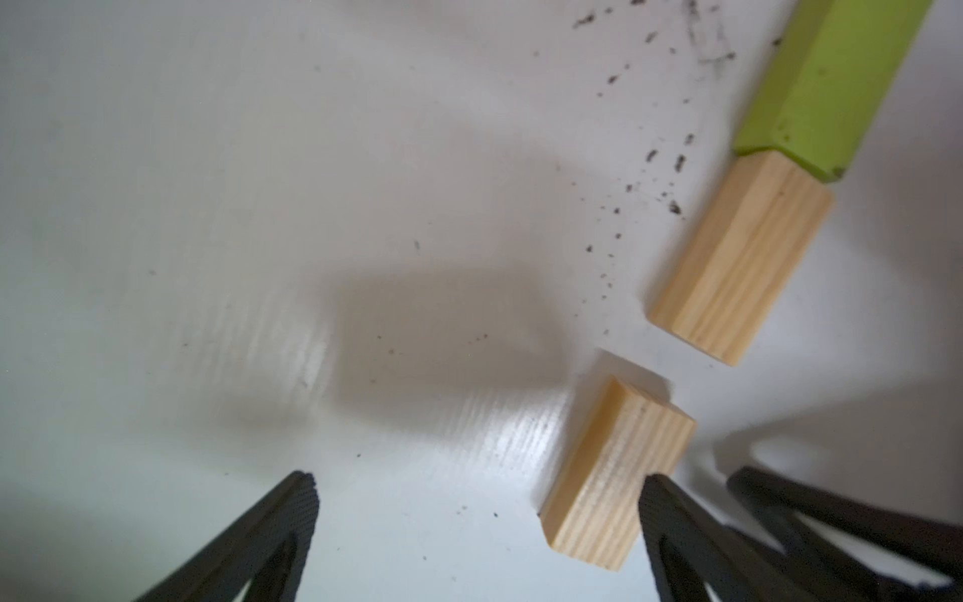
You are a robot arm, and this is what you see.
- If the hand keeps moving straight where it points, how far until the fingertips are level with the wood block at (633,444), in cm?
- 1.9 cm
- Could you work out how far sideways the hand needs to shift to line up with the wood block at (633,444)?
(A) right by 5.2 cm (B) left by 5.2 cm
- (A)
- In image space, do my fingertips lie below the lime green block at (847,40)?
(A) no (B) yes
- (B)
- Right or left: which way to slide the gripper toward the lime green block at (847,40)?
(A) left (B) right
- (B)
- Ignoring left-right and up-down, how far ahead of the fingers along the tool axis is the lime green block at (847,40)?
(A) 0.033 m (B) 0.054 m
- (B)
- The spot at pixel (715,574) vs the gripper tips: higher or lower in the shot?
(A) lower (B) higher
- (A)
